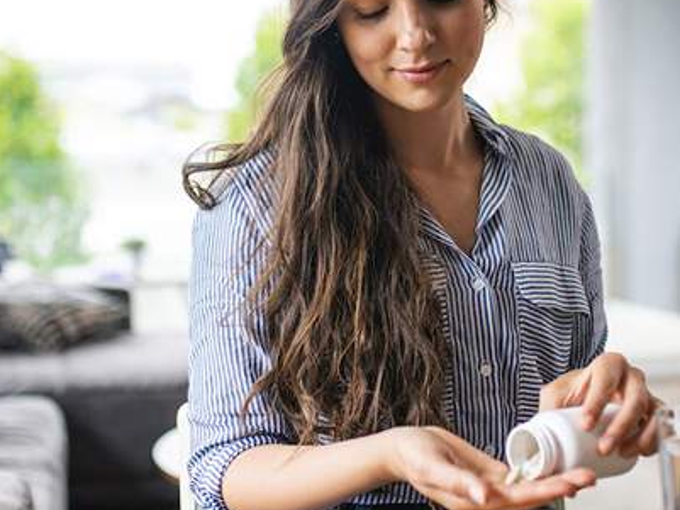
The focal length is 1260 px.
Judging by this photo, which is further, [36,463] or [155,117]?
[155,117]

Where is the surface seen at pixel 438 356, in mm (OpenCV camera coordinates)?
(97, 100, 1235)

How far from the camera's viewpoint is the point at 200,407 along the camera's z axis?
1.18m

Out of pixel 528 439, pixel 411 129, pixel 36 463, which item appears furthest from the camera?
pixel 36 463

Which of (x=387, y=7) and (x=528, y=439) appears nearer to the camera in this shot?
(x=528, y=439)

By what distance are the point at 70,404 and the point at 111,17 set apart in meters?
1.78

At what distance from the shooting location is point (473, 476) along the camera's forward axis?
0.86 metres

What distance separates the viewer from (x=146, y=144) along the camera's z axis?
481 centimetres

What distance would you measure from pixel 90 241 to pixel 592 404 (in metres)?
4.05

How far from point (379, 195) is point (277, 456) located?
1.05 ft

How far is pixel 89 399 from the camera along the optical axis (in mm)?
3463

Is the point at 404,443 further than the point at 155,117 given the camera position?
No

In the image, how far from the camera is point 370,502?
1.19 metres

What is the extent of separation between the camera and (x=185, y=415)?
129cm

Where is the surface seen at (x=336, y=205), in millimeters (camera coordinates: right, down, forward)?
(-3, -50, 1265)

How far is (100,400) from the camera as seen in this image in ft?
11.4

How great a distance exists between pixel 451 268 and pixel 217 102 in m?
3.65

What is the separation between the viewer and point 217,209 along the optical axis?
4.15 ft

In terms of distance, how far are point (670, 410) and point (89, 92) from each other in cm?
411

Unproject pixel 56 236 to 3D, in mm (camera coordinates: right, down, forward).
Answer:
(-1054, -71, 4732)

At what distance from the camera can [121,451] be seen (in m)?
3.45

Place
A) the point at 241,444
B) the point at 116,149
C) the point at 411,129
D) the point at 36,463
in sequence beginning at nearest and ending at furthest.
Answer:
the point at 241,444
the point at 411,129
the point at 36,463
the point at 116,149

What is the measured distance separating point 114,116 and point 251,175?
3581mm
